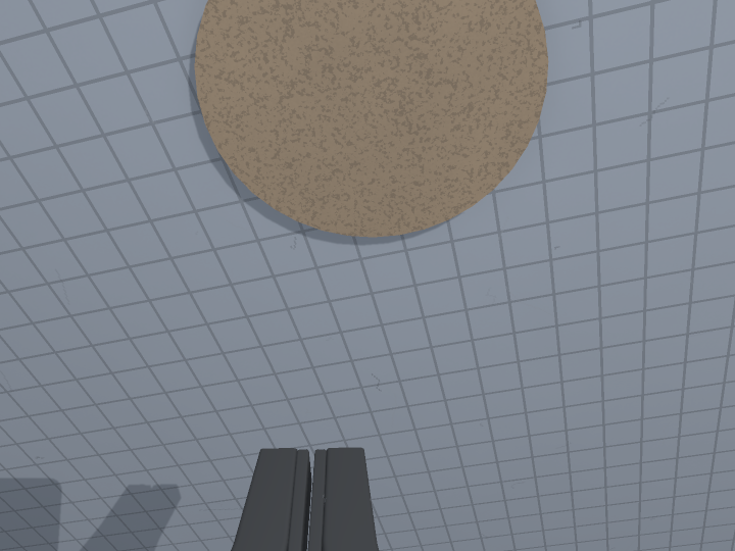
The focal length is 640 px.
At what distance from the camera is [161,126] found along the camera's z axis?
177mm

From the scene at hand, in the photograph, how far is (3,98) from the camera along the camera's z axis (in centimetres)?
17.2

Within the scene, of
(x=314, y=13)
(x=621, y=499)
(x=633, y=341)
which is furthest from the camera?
(x=621, y=499)

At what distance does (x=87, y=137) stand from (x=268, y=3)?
66 millimetres

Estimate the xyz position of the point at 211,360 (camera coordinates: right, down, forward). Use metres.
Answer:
(-0.057, 0.031, 0.234)

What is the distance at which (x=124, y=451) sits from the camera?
0.267m

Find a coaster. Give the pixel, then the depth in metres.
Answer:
(371, 104), 0.168 metres

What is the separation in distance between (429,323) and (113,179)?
0.363 ft

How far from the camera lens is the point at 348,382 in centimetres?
24.0

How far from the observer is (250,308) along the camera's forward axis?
21.8 centimetres

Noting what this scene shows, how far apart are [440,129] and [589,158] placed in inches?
1.76

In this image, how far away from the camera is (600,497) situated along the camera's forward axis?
286 millimetres

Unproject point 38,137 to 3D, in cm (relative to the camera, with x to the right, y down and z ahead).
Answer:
(-9.2, -3.8, 17.9)

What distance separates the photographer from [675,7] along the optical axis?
0.513 feet

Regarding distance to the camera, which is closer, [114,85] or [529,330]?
[114,85]

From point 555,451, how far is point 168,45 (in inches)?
8.28

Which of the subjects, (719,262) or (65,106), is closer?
(65,106)

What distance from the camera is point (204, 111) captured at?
0.170 meters
